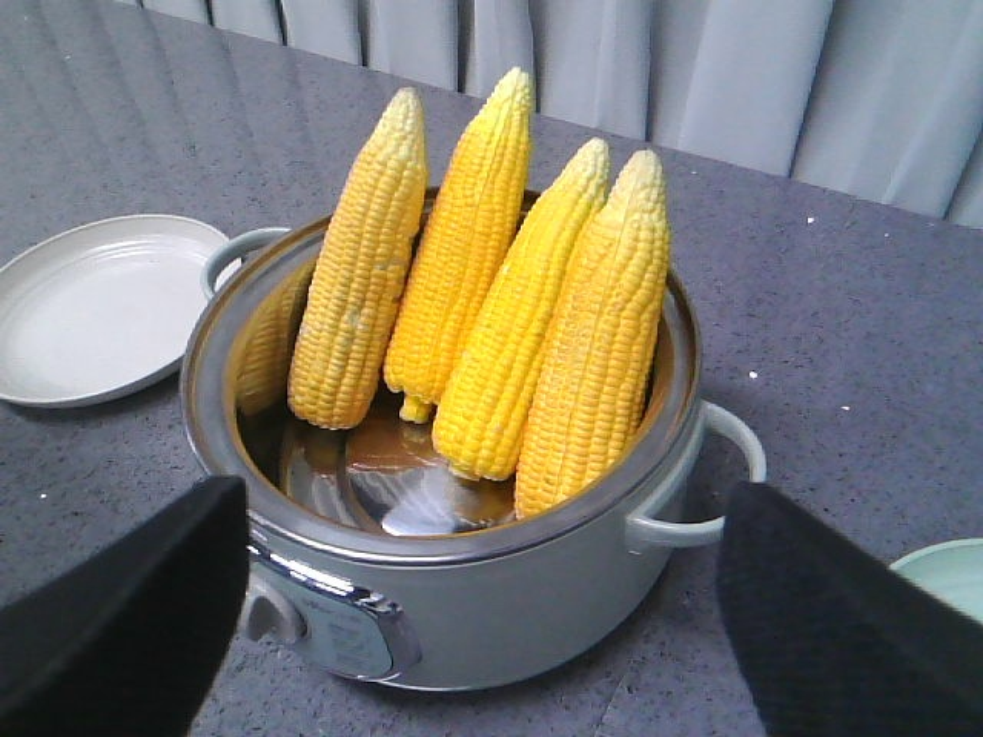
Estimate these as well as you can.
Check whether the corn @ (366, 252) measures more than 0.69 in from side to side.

Yep

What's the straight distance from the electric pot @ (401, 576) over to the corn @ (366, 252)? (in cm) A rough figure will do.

17

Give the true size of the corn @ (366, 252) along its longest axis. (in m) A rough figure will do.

0.18

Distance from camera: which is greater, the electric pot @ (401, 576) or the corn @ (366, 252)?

corn

